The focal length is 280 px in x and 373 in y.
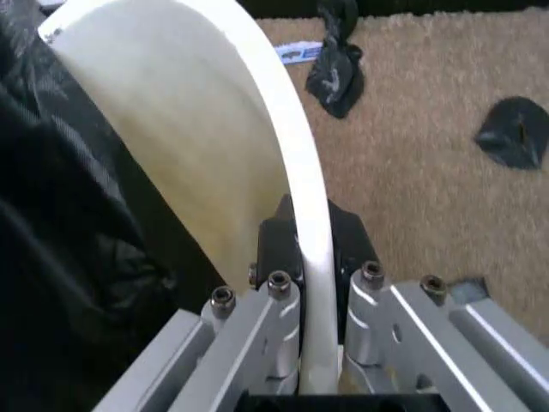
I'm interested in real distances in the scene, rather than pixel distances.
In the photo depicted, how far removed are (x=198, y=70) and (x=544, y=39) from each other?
0.383 metres

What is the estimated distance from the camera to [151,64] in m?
0.168

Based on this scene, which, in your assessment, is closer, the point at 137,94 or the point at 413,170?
the point at 137,94

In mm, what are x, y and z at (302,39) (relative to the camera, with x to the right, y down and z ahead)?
(49, -193, 423)

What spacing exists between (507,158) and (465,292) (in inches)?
4.67

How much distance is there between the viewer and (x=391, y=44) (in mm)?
374

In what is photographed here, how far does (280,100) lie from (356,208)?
0.264 metres

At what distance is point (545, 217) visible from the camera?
10.84 inches

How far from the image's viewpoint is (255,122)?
0.523 ft

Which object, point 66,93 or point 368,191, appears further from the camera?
point 368,191

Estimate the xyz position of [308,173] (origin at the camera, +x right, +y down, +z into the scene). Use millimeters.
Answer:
(14, -10, 103)

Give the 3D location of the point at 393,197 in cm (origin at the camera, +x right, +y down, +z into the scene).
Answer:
(14.9, -1.0, 33.5)

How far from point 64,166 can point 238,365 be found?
0.152 metres

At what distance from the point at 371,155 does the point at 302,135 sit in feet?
0.908

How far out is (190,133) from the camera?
0.192 m

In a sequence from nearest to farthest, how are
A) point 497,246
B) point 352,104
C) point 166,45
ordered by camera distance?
point 166,45, point 497,246, point 352,104

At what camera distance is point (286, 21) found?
44.0 centimetres

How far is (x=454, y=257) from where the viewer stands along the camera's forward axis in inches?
11.76

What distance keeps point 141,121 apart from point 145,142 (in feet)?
0.042

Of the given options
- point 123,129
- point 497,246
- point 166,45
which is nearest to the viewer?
point 166,45

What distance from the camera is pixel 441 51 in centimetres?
34.7

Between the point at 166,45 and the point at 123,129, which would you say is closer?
the point at 166,45

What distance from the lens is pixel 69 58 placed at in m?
0.168
